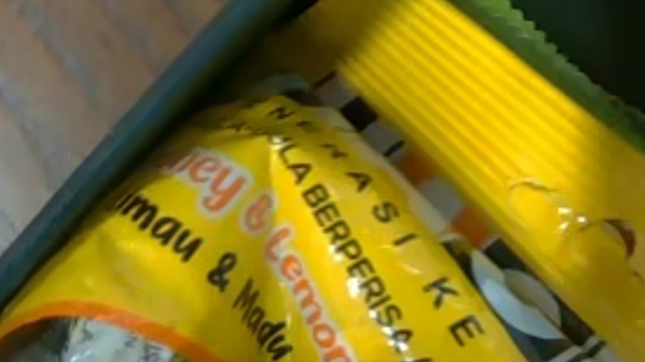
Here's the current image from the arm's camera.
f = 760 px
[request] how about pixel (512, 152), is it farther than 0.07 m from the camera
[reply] yes
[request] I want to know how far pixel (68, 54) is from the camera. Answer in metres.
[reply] Estimated at 0.152 m.
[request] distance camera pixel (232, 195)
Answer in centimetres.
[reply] 10.3 cm or so.
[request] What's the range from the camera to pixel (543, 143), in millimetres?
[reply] I'd estimate 115 mm.
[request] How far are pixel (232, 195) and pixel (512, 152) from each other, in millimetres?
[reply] ~42 mm
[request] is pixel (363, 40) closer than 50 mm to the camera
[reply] no
